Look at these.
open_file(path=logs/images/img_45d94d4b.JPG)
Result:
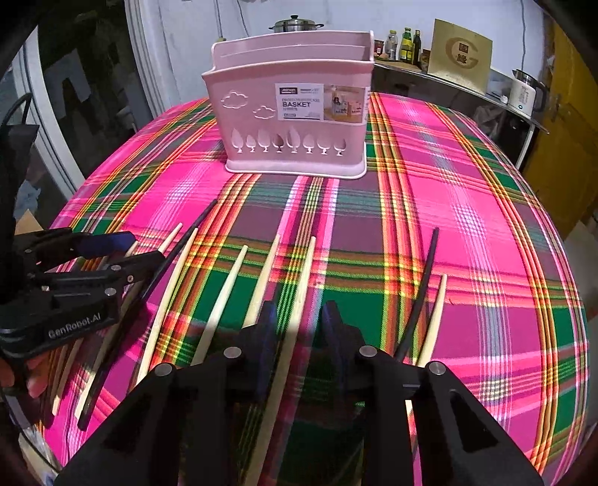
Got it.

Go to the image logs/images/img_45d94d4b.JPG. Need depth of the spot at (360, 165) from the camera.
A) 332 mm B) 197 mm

B) 197 mm

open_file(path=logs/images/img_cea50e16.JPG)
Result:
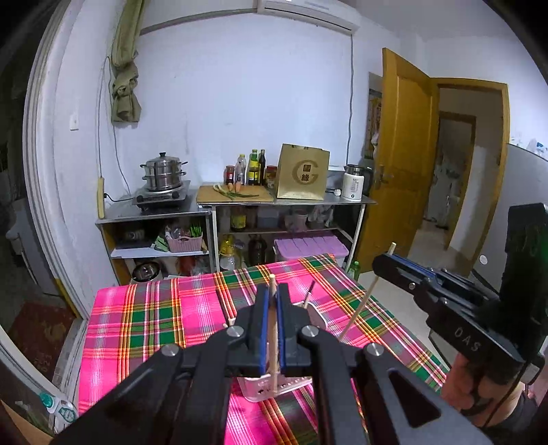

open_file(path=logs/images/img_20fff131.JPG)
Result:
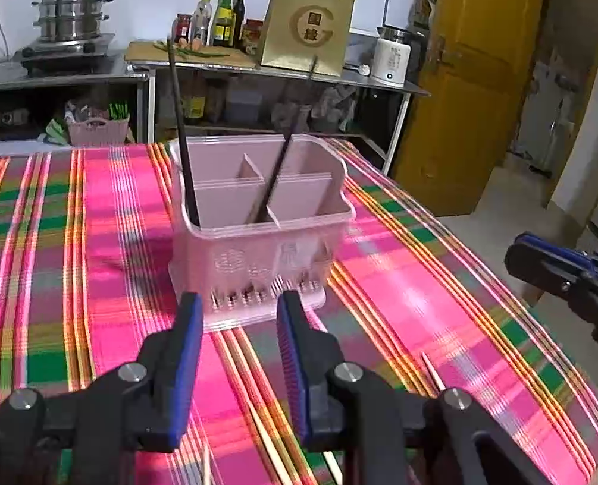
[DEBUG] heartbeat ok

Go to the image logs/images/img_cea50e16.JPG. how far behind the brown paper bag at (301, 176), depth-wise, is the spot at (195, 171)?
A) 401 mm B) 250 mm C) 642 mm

B) 250 mm

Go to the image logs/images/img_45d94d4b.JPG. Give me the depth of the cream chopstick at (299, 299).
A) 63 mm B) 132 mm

B) 132 mm

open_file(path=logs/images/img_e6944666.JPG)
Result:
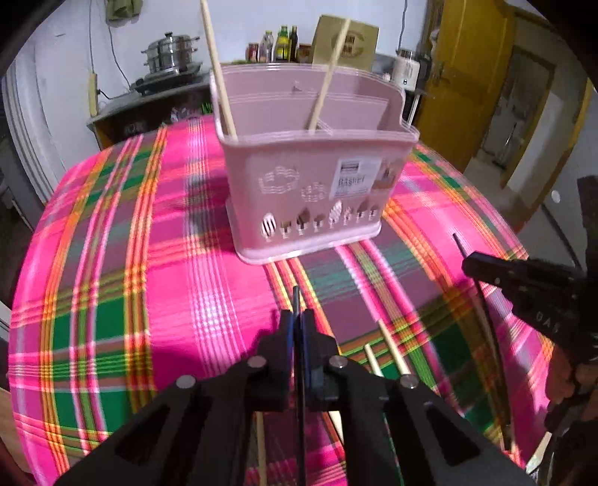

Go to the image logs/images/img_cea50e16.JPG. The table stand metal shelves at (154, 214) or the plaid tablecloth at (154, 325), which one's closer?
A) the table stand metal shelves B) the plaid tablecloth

B) the plaid tablecloth

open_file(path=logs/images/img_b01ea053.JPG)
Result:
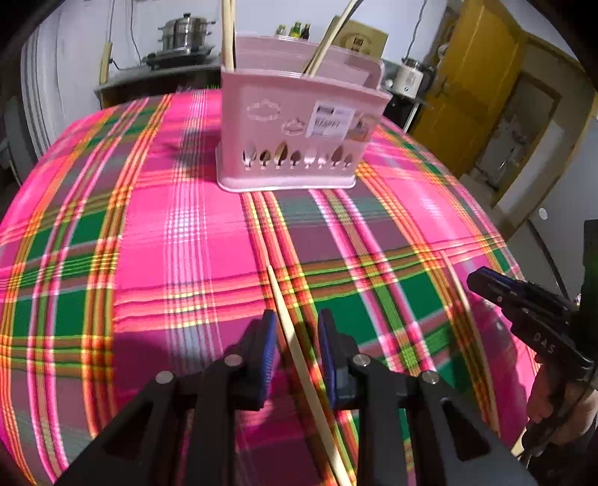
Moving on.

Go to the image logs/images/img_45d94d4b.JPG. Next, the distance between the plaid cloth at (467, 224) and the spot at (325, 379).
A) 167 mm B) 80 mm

A) 167 mm

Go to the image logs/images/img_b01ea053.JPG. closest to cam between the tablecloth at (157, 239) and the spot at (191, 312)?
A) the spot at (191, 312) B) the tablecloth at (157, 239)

A) the spot at (191, 312)

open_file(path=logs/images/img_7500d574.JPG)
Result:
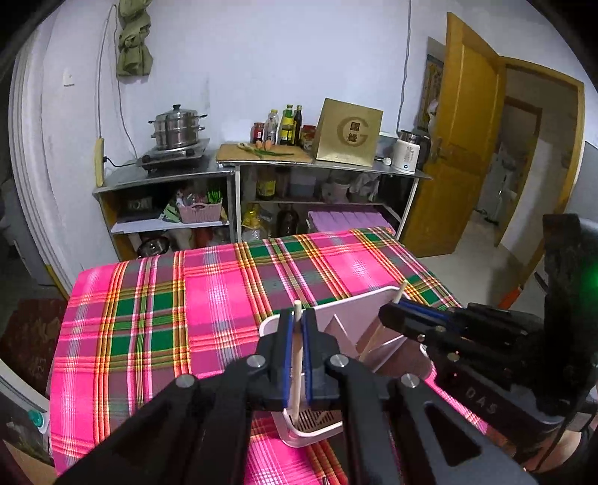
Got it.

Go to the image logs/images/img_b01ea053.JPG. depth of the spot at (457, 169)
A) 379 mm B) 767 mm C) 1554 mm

C) 1554 mm

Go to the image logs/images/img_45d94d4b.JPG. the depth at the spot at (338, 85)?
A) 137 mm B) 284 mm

A) 137 mm

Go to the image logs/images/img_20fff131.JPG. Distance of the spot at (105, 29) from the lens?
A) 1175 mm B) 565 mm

A) 1175 mm

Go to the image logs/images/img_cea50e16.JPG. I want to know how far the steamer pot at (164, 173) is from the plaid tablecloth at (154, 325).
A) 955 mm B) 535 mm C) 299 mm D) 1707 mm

A) 955 mm

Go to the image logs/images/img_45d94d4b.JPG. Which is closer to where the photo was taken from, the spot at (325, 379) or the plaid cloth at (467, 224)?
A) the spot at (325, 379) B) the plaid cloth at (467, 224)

A) the spot at (325, 379)

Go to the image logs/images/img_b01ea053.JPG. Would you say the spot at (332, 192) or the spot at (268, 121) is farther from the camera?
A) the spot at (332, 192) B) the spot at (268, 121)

A) the spot at (332, 192)

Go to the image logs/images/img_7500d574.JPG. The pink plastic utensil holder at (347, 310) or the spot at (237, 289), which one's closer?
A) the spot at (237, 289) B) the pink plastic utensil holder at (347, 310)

B) the pink plastic utensil holder at (347, 310)

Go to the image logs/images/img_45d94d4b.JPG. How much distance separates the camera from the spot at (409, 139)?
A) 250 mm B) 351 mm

A) 250 mm

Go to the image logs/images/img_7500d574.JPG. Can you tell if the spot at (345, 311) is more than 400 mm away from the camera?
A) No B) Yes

A) No

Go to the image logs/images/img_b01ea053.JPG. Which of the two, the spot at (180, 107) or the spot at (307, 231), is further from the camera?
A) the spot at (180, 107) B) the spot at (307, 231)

A) the spot at (180, 107)

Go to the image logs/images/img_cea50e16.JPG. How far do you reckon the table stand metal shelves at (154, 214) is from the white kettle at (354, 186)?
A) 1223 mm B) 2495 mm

A) 1223 mm

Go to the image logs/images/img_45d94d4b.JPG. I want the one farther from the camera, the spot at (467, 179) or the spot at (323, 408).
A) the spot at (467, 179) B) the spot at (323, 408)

A) the spot at (467, 179)

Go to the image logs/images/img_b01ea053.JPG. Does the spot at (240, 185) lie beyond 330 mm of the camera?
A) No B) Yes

A) No

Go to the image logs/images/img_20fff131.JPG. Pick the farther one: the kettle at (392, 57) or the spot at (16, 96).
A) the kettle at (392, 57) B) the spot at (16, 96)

A) the kettle at (392, 57)

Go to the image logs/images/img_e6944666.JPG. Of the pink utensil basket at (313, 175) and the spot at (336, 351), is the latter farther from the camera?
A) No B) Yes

A) No

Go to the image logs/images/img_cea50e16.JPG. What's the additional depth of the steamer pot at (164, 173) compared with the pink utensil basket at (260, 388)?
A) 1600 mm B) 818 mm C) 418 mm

B) 818 mm

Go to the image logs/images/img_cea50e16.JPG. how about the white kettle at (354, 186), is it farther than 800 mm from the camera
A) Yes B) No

A) Yes

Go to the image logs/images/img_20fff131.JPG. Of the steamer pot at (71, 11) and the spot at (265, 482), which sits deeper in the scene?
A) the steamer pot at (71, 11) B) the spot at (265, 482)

A) the steamer pot at (71, 11)

